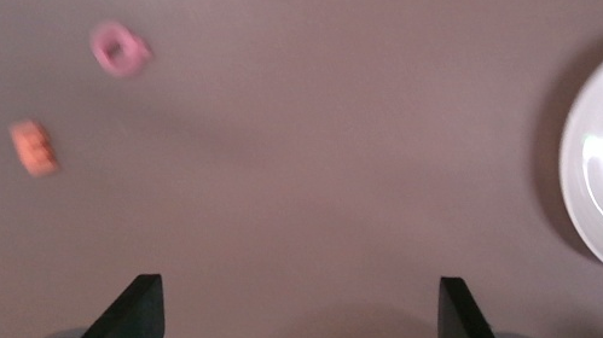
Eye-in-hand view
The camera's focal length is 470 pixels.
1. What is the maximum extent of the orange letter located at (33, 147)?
Maybe 4.5 cm.
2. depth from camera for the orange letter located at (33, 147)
The orange letter located at (33, 147) sits about 35.8 cm away.
